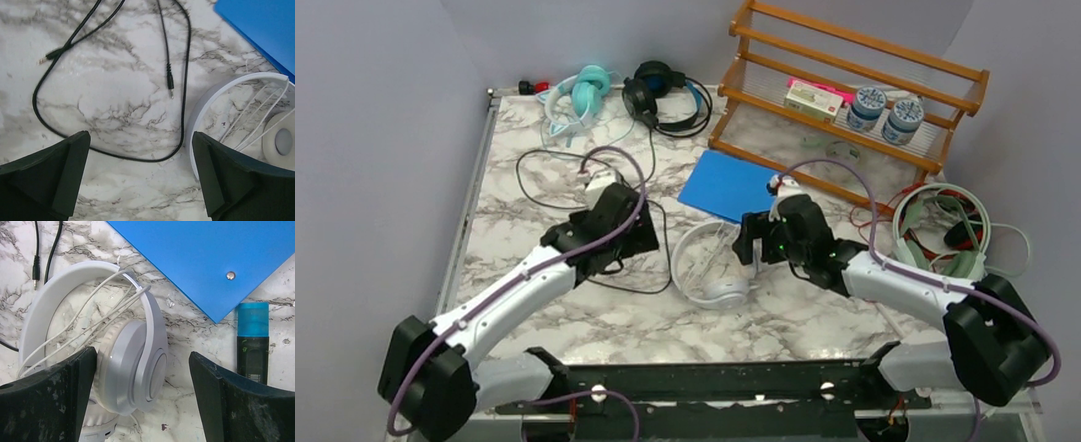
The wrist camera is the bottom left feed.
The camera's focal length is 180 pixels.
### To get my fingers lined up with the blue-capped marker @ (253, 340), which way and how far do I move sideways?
Right: 10.3 centimeters.

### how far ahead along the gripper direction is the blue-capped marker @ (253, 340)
2.0 centimeters.

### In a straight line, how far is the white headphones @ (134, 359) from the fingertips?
1.3 centimeters.

